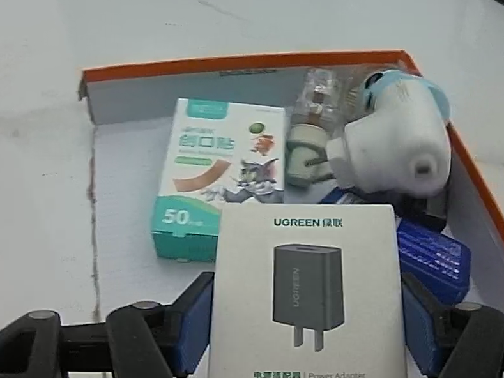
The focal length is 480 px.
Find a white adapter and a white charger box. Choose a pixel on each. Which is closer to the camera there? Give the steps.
White adapter: at (397, 149), depth ≈ 24.6 cm
White charger box: at (308, 299), depth ≈ 13.7 cm
Depths: 13.7 < 24.6
Answer: white charger box
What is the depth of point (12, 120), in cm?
30.8
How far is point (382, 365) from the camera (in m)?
0.126
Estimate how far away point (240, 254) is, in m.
0.145
